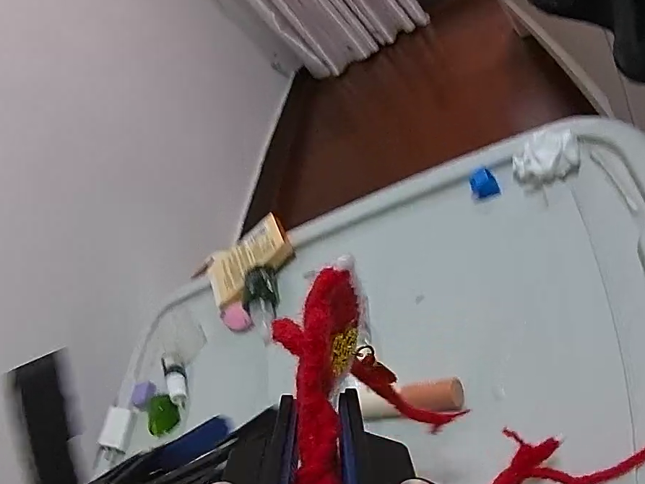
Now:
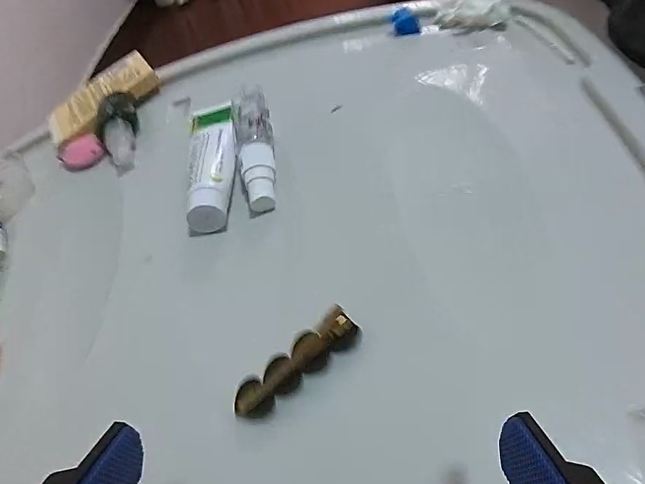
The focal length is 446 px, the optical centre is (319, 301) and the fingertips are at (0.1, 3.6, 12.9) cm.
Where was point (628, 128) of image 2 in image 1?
out of view
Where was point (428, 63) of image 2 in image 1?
[502, 231]
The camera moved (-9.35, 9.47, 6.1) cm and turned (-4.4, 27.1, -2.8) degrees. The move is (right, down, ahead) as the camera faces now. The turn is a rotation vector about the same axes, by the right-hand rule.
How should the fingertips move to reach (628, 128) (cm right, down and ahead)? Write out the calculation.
In image 1: out of view, so can't triangulate
Depth by eye ≈ 19.5 cm
Right of the camera ≈ 17.6 cm
Down from the camera ≈ -9.9 cm
From the fingertips = (right, down, depth) - fingertips = (17.6, -9.9, 19.5) - (0.1, 3.6, 12.9) = (17.5, -13.5, 6.6) cm
Is that point where the fingertips would close? no
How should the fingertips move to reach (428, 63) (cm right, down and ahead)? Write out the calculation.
In image 1: (502, 231)
Lens distortion: too large to triangulate
Depth by eye ≈ 27.0 cm
Right of the camera ≈ 7.5 cm
Down from the camera ≈ -16.5 cm
From the fingertips = (right, down, depth) - fingertips = (7.5, -16.5, 27.0) - (0.1, 3.6, 12.9) = (7.4, -20.1, 14.1) cm
Is that point where the fingertips would close? no
